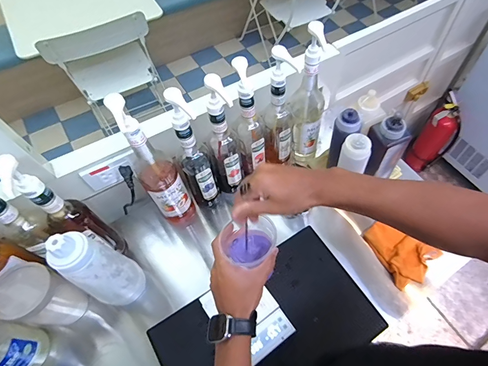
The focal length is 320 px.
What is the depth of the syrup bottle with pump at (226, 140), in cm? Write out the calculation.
Edge pixels: (205, 75), (235, 192)
True span ≈ 27.8 cm
Span in the image = √((235 − 205)² + (192 − 75)²) = 121 px
Depth = focal length × true span ÷ span in the image = 320 × 27.8 ÷ 121 = 73.5 cm
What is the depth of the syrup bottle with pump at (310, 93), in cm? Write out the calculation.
Edge pixels: (314, 20), (300, 164)
True span ≈ 35.6 cm
Span in the image = √((314 − 300)² + (164 − 20)²) = 145 px
Depth = focal length × true span ÷ span in the image = 320 × 35.6 ÷ 145 = 78.6 cm
